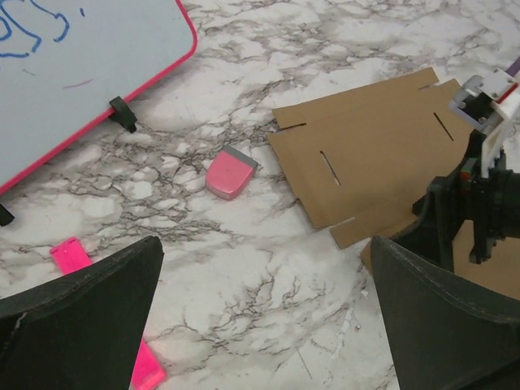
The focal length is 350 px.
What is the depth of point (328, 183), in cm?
42.3
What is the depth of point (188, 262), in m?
0.352
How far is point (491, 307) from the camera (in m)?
0.074
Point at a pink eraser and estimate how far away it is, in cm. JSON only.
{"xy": [231, 170], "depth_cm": 38.1}
